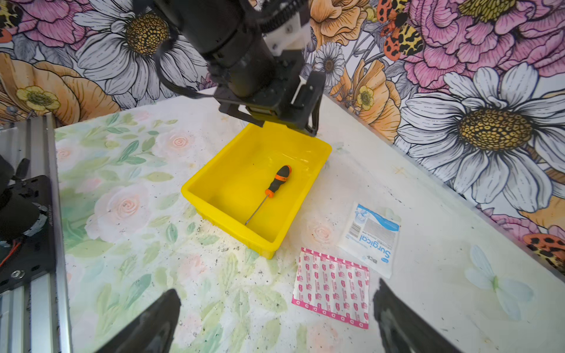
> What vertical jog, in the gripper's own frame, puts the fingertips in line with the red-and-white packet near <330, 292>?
Move 19.6 cm down.
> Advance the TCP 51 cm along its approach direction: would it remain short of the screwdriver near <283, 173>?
no
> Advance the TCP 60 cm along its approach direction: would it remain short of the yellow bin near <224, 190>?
no
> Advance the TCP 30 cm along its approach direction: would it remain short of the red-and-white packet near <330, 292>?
no
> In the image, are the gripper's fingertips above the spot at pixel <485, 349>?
Yes.
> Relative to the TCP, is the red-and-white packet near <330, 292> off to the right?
yes
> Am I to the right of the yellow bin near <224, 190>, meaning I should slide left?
yes
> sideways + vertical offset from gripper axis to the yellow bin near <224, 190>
The sideways and vertical offset from the gripper's axis to the yellow bin near <224, 190> is 10.3 cm left and 10.2 cm down.
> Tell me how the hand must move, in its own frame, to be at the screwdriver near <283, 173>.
Move the gripper 1.7 cm right, 7.5 cm down and 31.1 cm forward.
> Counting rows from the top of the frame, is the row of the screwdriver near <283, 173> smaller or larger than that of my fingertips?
The row number is smaller for the screwdriver near <283, 173>.
